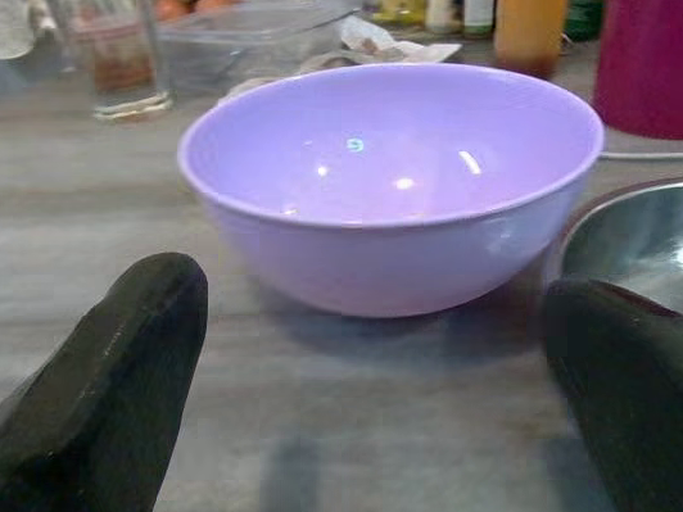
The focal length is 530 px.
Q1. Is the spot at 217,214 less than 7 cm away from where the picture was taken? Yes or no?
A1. no

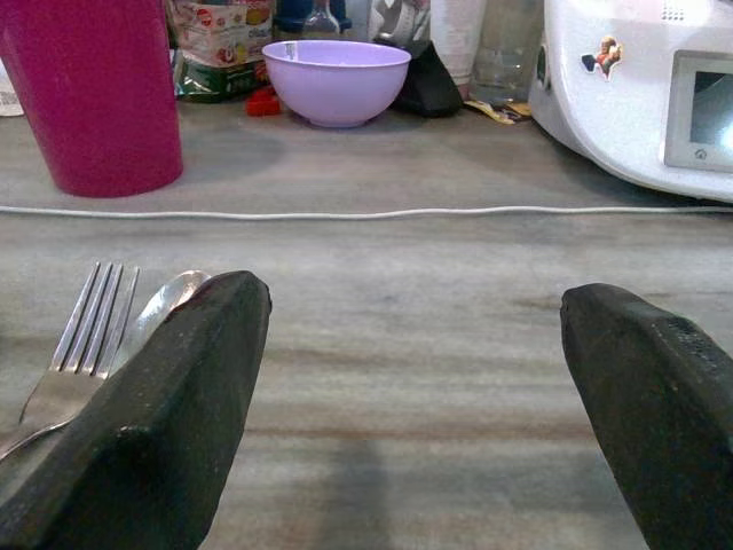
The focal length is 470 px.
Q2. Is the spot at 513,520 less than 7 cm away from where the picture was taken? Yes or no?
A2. no

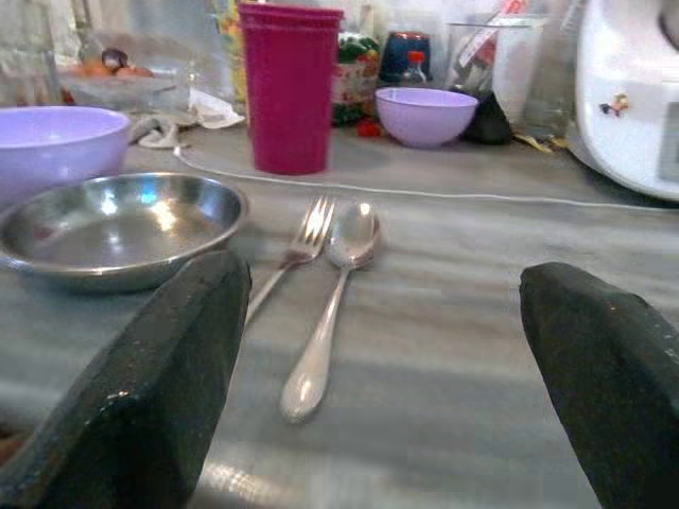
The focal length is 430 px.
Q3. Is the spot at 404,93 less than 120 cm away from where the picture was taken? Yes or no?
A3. yes

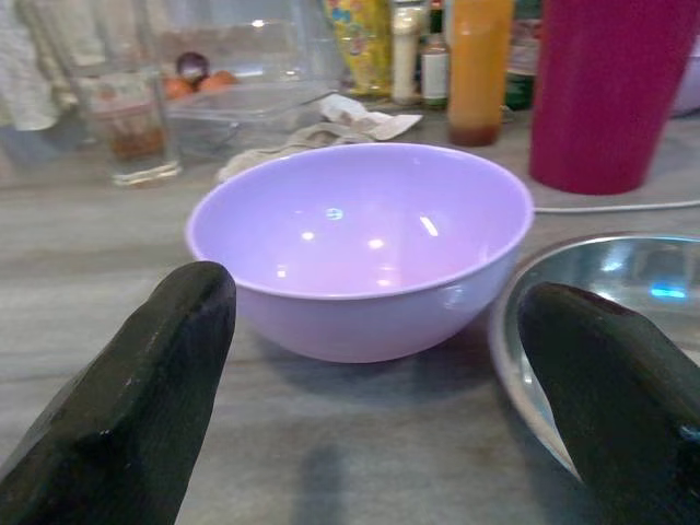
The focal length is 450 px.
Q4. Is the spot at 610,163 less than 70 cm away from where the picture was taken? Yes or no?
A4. yes

